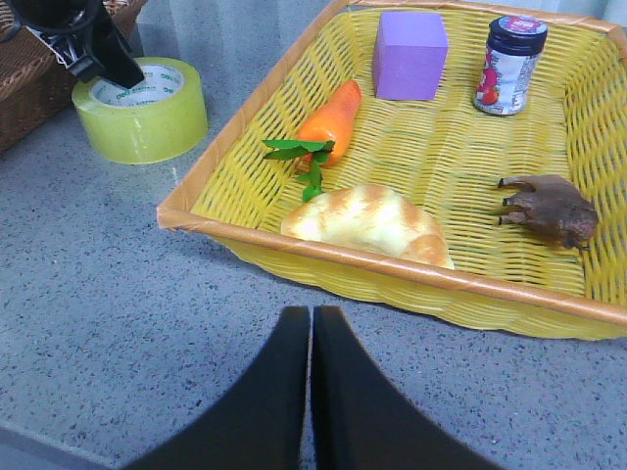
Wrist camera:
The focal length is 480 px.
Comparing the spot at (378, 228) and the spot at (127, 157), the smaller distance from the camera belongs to the spot at (378, 228).
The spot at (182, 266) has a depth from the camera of 34 cm.
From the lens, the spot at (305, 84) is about 42 cm away.
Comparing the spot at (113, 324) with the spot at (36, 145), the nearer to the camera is the spot at (113, 324).
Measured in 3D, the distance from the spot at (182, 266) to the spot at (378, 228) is 14 cm.
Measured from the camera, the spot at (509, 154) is 42 cm away.
